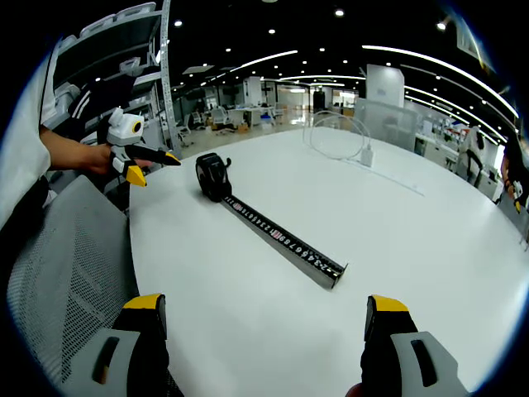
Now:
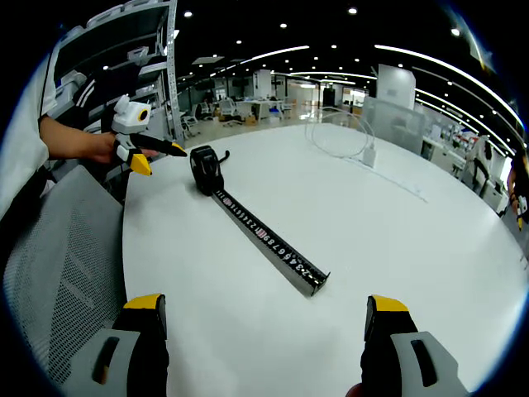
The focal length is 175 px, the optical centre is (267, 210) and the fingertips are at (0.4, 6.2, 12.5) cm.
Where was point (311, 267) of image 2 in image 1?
[329, 262]
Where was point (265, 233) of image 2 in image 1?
[280, 234]
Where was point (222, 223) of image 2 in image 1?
[234, 227]
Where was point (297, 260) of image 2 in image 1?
[314, 256]
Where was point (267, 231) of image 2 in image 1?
[282, 232]
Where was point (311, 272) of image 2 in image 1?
[329, 266]
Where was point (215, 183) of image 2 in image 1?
[223, 189]
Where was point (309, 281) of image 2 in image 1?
[329, 274]
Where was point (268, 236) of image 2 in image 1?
[283, 236]
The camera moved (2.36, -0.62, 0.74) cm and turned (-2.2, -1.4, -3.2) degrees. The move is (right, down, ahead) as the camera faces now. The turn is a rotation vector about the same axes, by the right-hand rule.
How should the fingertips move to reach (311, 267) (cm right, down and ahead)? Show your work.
In image 1: (329, 262)
Lens distortion: too large to triangulate
Depth ≈ 17.6 cm
Right of the camera ≈ 4.7 cm
Down from the camera ≈ 6.1 cm
Offset = (right, down, depth) - fingertips = (4.7, 6.1, 17.6) - (0.4, 6.2, 12.5) = (4.3, -0.1, 5.1) cm
Would closing now pinch that exact spot? no
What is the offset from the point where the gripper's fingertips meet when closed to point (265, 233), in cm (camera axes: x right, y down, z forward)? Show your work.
In image 1: (280, 234)
Lens distortion: small
Corrected for the turn = (280, 234) rotated by (2.2, 1.4, 3.2) degrees = (283, 228)
Shift in x = 283 - 265 = 18 px
Pixels from centre = 283 - 267 = 16 px
Depth = (focal length * move right - pixels from centre * move ahead) / shift = (175 * 2.36 - 16 * 0.74) / 18 = (413 - 11.84) / 18 = 401.16 / 18 = 22.3 cm
Right of the camera = (x - centre x) * depth / focal length = (265 - 267) * 22.3 / 175 = -0.3 cm
Down from the camera = (y - centre y) * depth / focal length = (233 - 210) * 22.3 / 175 = 2.9 cm
Offset = (right, down, depth) - fingertips = (-0.3, 2.9, 22.3) - (0.4, 6.2, 12.5) = (-0.7, -3.3, 9.8) cm
Would closing now pinch that exact spot? no
